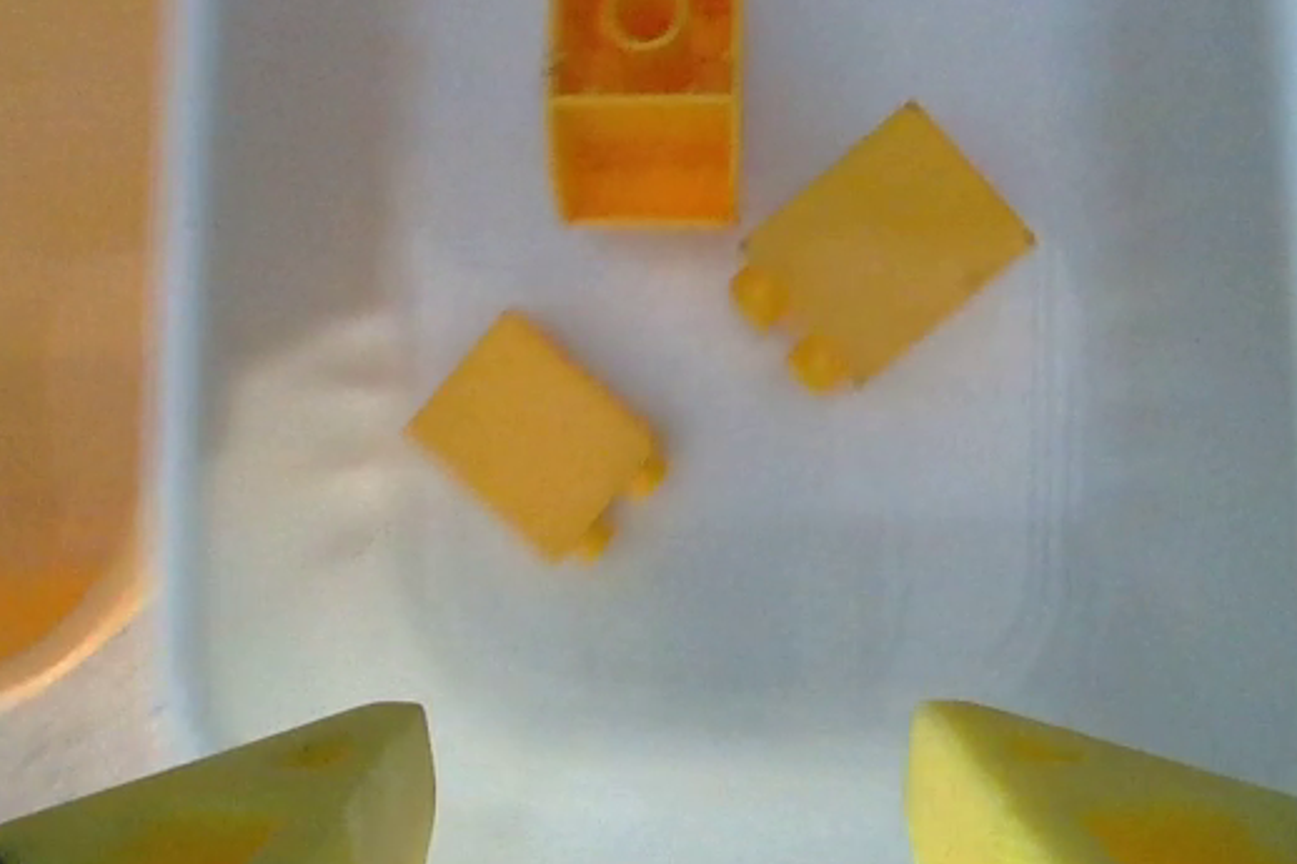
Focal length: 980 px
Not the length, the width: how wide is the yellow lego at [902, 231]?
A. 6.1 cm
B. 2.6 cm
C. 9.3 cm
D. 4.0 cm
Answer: D. 4.0 cm
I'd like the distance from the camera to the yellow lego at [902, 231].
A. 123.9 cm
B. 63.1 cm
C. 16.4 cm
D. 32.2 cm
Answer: C. 16.4 cm
